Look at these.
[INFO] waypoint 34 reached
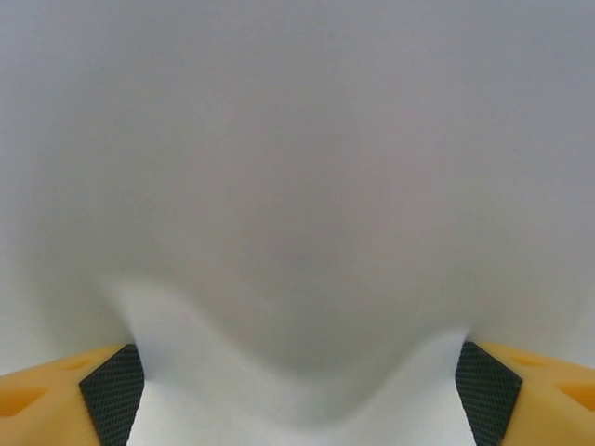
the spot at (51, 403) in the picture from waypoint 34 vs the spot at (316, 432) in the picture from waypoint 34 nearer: The spot at (51, 403) in the picture from waypoint 34.
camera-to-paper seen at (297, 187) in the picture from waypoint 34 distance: 73 mm.
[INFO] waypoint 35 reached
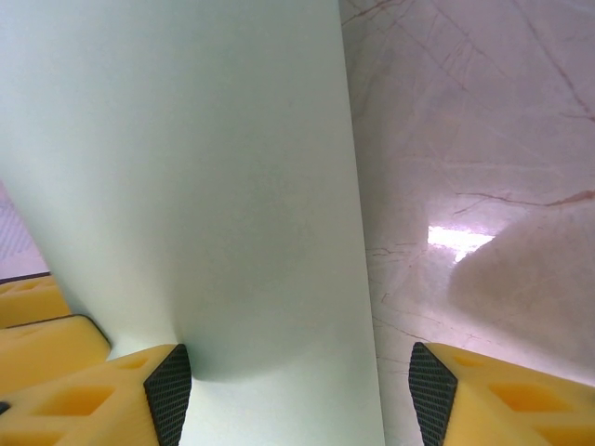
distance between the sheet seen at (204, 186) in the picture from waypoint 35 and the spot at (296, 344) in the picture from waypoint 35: 53 mm.
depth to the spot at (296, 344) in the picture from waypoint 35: 108 mm.
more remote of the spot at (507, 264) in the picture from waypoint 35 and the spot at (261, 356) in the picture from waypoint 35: The spot at (261, 356) in the picture from waypoint 35.
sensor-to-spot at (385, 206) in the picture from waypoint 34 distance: 75 mm.
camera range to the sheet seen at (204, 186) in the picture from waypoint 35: 89 mm.
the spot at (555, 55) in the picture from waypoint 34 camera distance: 63 mm.
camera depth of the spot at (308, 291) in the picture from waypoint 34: 84 mm.
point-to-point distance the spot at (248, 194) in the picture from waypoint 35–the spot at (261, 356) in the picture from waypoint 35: 49 mm.
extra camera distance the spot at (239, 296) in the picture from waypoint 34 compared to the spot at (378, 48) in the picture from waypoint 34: 22 mm.
